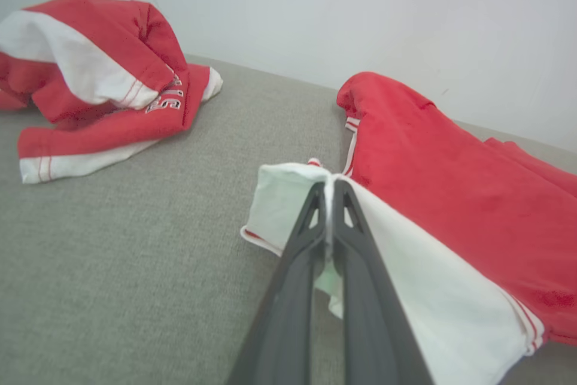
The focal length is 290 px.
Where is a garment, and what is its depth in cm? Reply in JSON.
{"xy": [81, 54], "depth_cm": 19.6}
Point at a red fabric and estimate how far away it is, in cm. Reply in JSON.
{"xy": [552, 236], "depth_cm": 24.6}
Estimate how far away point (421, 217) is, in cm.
23.2
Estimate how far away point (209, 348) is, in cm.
14.2
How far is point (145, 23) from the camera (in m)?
0.23
